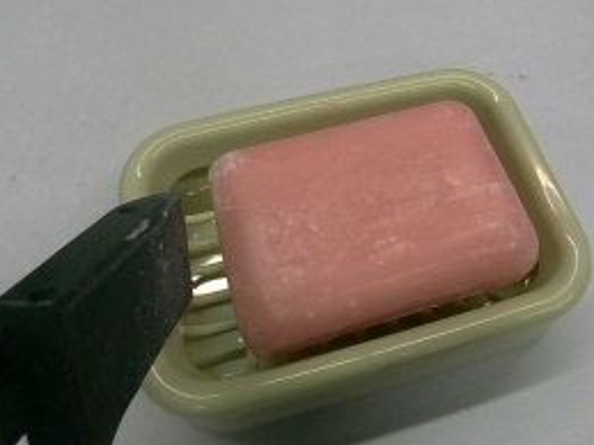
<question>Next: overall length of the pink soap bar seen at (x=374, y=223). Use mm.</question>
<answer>about 74 millimetres</answer>
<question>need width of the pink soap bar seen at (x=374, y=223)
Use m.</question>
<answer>about 0.051 metres</answer>
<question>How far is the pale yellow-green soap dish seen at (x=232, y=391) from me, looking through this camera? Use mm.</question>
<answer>about 115 millimetres</answer>
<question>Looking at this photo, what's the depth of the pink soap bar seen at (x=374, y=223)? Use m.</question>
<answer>about 0.122 metres</answer>
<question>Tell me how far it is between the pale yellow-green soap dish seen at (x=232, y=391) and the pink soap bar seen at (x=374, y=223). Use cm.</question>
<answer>about 5.1 centimetres</answer>
